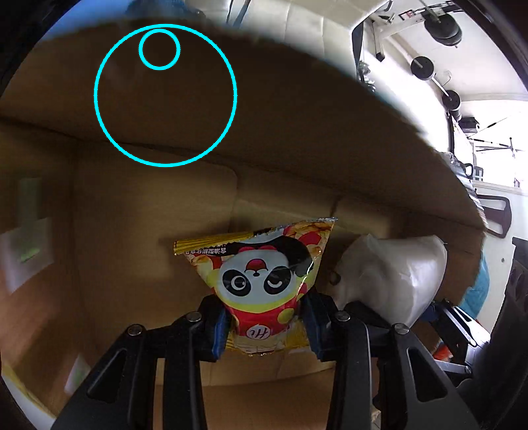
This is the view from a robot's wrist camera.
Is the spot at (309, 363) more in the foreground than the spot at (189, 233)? No.
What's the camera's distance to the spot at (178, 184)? 0.110 m.
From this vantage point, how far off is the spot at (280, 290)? 0.090 m.
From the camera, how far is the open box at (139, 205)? 0.104 m.
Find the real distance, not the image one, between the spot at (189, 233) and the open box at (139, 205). 0.037 m.
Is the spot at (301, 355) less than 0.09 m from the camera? No.
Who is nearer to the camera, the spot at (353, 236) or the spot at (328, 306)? The spot at (328, 306).
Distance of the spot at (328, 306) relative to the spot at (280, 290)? 0.026 m.
